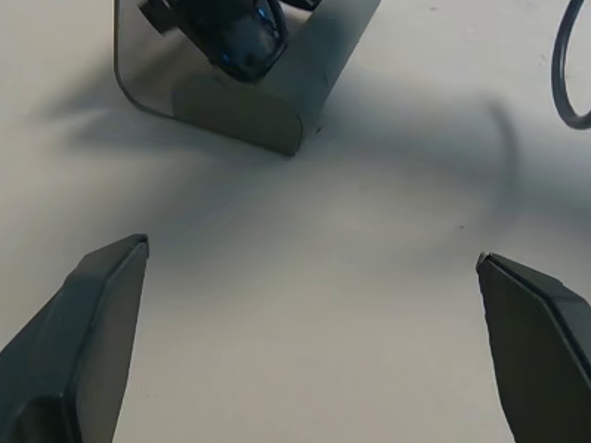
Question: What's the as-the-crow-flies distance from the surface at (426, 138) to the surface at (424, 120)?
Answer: Best guess: 1.6 centimeters.

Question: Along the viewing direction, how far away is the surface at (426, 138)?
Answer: Somewhere near 28.6 centimeters.

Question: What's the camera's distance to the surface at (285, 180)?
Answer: Depth: 25.4 centimeters.

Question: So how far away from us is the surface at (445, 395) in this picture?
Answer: Close to 18.8 centimeters.

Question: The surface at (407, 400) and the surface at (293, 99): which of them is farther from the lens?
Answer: The surface at (293, 99) is farther.

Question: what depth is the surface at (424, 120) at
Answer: Depth: 29.8 centimeters.

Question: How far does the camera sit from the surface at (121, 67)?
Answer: Its depth is about 28.0 centimeters.

